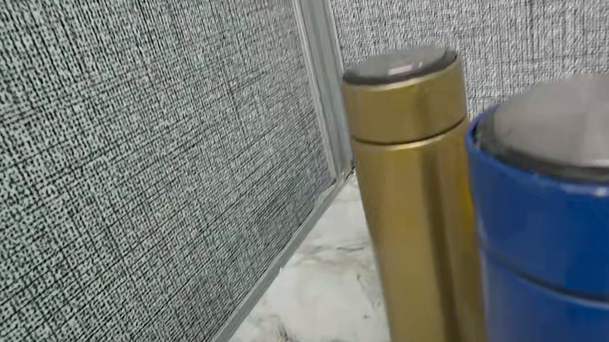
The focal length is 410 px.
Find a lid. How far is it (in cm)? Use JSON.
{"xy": [403, 88], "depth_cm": 18.5}
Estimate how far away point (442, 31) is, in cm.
56.0
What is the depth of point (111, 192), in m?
0.353
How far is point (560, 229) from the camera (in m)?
0.091
